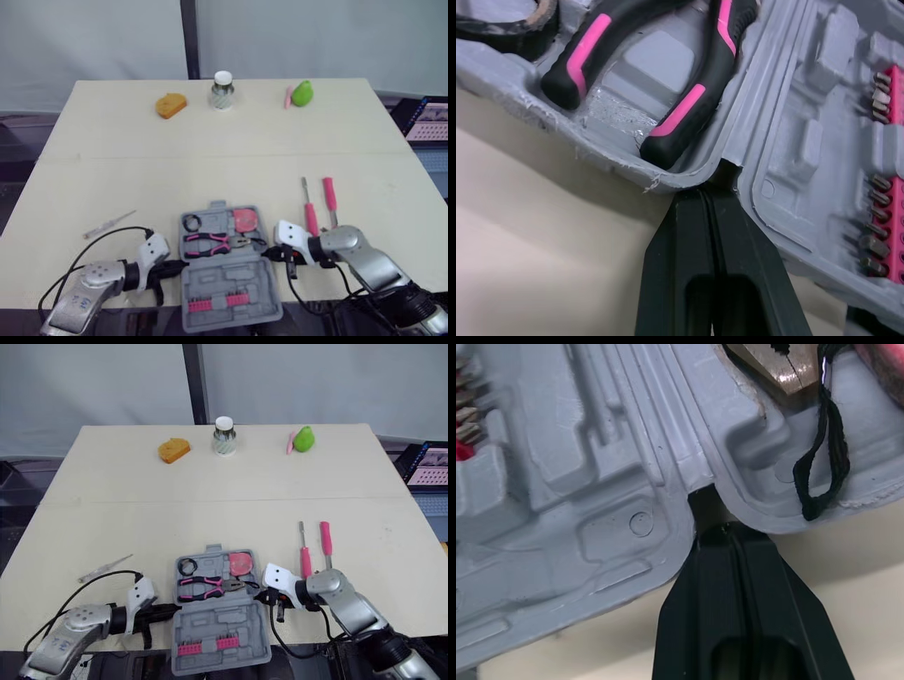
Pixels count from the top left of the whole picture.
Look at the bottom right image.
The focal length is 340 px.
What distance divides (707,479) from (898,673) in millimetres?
70

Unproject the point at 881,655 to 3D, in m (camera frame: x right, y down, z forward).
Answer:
(0.053, 0.038, 0.086)

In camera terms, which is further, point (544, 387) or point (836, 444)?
point (544, 387)

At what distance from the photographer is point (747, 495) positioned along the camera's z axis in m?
0.082

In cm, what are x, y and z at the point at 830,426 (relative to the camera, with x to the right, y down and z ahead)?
(3.9, -2.2, 8.4)

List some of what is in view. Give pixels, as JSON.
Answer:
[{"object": "black cord", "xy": [821, 442]}]

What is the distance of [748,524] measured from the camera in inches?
3.11

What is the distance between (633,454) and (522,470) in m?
0.043

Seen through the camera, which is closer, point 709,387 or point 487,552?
point 709,387

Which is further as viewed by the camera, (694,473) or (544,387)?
(544,387)

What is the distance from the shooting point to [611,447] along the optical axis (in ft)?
0.337

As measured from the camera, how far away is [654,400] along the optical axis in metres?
0.093

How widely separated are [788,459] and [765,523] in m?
0.026

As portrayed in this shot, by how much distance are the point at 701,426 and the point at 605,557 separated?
48 millimetres

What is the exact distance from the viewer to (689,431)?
8.8cm

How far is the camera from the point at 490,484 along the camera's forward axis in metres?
0.106

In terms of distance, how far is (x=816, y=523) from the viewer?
0.246ft

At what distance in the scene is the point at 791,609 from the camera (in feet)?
0.200
